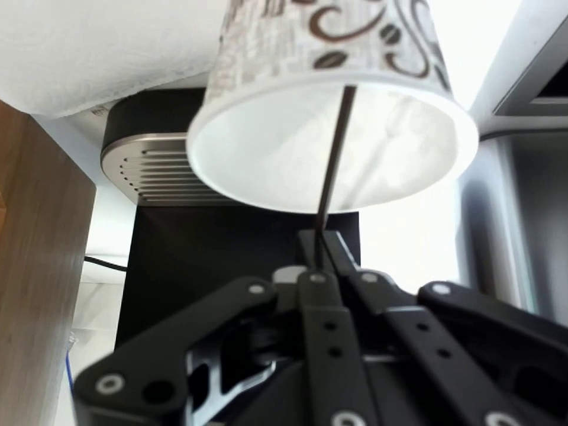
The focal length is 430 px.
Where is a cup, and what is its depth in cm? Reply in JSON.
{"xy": [305, 48], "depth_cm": 10.9}
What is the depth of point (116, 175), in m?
0.337
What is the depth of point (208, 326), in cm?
10.3
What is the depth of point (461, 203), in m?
0.339
